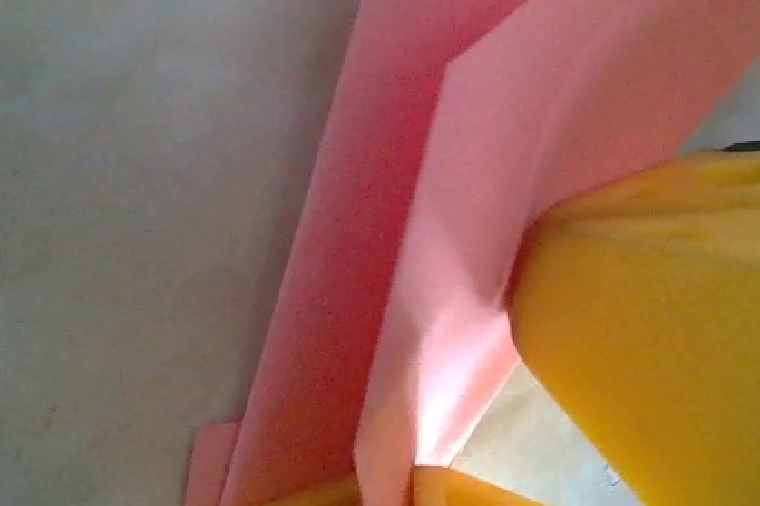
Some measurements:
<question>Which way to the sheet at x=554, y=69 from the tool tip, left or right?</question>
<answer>Right, that's it.</answer>
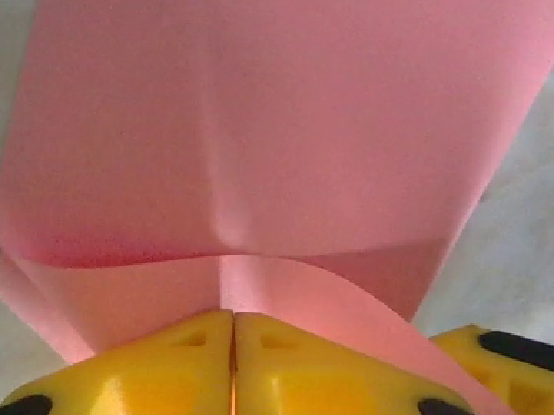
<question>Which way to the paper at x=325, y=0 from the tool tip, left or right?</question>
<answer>Right, that's it.</answer>
